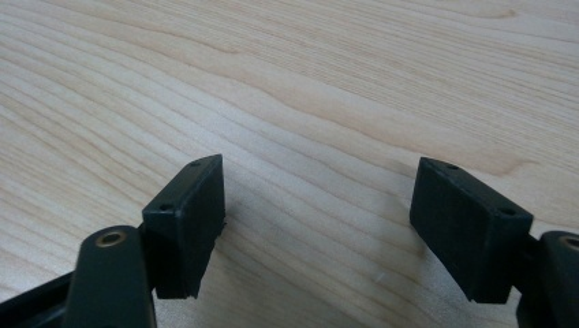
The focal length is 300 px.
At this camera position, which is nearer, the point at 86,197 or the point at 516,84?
the point at 86,197

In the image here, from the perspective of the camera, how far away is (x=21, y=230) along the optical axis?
10.3 cm

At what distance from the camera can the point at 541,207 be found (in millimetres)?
110

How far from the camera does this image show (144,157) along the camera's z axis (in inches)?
4.63

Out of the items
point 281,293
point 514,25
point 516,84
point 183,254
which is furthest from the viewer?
point 514,25

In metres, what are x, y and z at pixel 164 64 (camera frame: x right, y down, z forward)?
(-0.060, -0.048, 0.143)

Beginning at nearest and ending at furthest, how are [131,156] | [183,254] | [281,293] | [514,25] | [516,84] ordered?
[183,254], [281,293], [131,156], [516,84], [514,25]

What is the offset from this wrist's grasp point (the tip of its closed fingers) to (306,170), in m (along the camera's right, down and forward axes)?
(-0.002, -0.004, 0.004)

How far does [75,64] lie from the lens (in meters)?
0.14

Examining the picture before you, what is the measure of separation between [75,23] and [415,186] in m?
0.19

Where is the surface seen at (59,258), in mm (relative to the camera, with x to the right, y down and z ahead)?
(-77, 32, 99)

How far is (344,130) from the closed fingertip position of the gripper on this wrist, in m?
0.03

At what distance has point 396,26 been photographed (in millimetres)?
158

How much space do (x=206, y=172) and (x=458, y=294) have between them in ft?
0.29

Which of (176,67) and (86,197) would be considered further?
(176,67)

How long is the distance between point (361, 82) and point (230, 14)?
0.271 ft

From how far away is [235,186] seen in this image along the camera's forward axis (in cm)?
11.2

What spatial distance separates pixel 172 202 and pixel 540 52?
0.19 meters

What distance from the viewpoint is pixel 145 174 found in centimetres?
11.4

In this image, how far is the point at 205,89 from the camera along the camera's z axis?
5.32 inches

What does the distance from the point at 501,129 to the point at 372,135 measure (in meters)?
0.06

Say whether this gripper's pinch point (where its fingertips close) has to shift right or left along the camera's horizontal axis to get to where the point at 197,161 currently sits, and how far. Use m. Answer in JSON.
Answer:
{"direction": "left", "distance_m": 0.036}

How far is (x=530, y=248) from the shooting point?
64mm

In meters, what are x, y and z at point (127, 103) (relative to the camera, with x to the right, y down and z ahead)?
(-0.072, -0.027, 0.131)

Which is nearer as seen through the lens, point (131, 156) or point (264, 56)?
point (131, 156)

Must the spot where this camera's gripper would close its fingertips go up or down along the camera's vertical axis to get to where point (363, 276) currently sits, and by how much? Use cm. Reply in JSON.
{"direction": "down", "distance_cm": 3.0}

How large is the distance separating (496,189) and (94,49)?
192 mm
